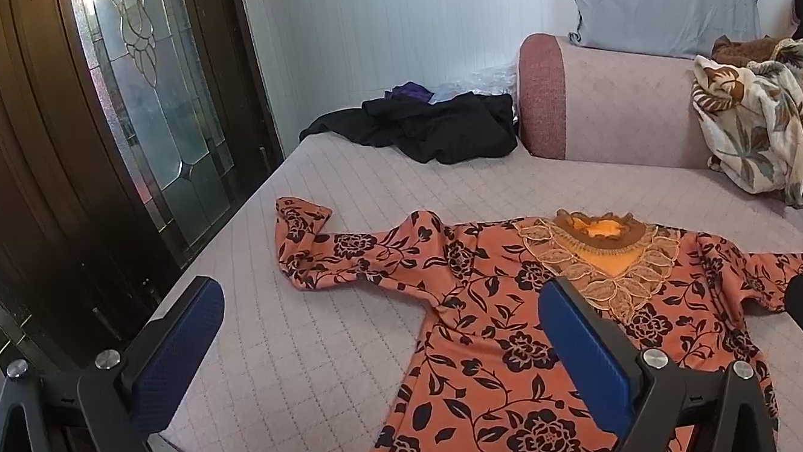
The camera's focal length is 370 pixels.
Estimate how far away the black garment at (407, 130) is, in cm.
85.5
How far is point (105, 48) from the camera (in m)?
0.743
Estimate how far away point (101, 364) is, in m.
0.065
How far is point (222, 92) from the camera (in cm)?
115.9
